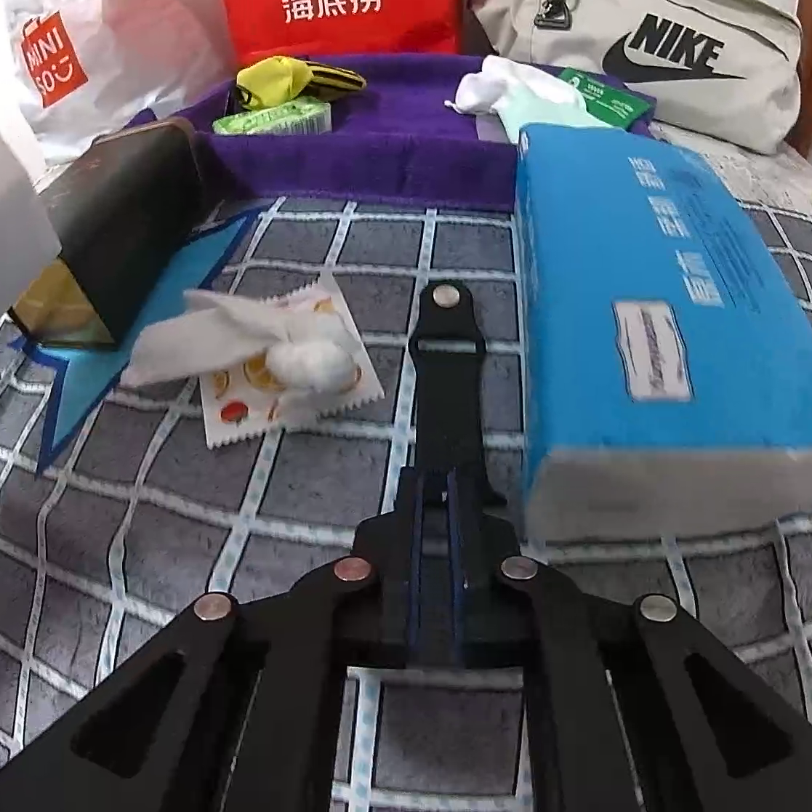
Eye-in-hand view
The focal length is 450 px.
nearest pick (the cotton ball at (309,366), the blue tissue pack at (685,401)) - The blue tissue pack.
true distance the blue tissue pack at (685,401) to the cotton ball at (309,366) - 4 inches.
